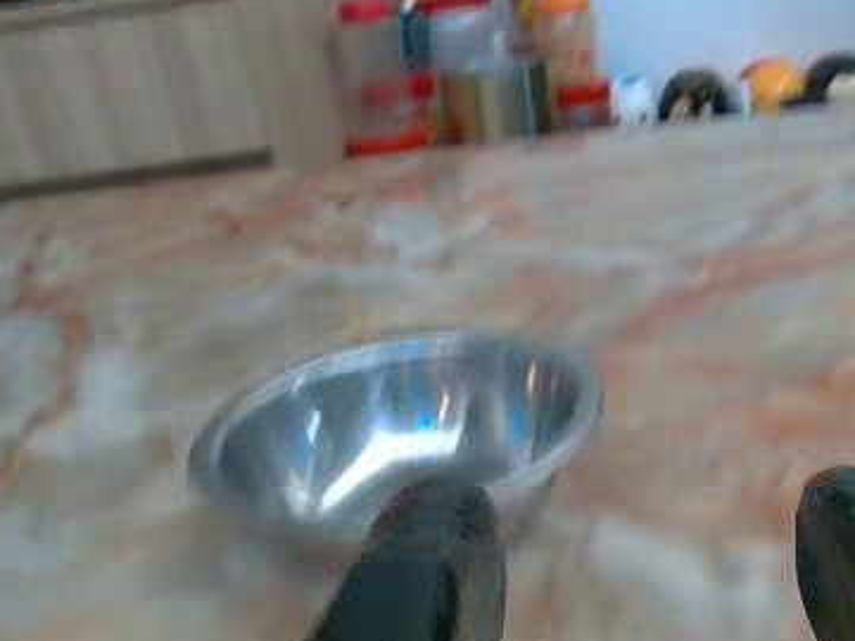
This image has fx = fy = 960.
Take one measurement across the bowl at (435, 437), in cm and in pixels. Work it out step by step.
Actual size ≈ 12.2 cm
Opposite edges: (192, 459), (594, 423)
Size in pixels = √((594 - 192)² + (459 - 423)²) = 404 px
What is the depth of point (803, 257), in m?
0.507
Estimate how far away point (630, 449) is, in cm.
34.3
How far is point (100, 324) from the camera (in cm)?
56.0
